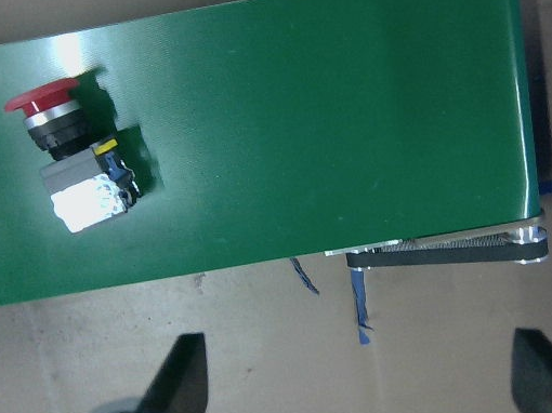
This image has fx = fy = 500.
**Question:** In the direction the fingers point, how far is the red-capped button ahead of the jaws? Measure in metres.
**Answer:** 0.120 metres

**Question:** What's the lateral misalignment of the red-capped button relative to the jaws? Measure in metres.
**Answer:** left: 0.157 metres

**Question:** In the picture from the camera on the wrist, what's the up/down difference between the red-capped button and the gripper's direction line? Measure in metres.
**Answer:** up: 0.080 metres

